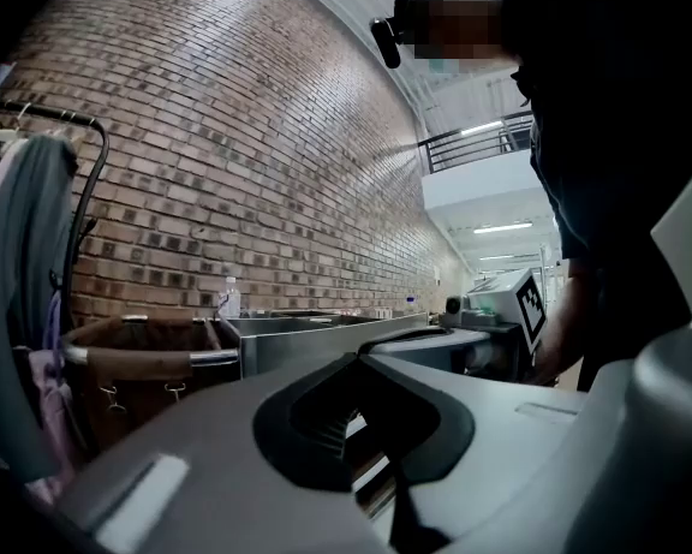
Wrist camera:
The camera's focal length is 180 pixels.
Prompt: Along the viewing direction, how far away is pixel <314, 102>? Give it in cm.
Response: about 96.4 cm

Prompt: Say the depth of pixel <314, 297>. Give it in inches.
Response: about 37.5 in

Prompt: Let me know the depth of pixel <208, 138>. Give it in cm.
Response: about 53.5 cm

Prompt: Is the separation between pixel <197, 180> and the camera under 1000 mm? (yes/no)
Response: yes

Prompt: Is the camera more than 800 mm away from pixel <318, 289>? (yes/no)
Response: yes

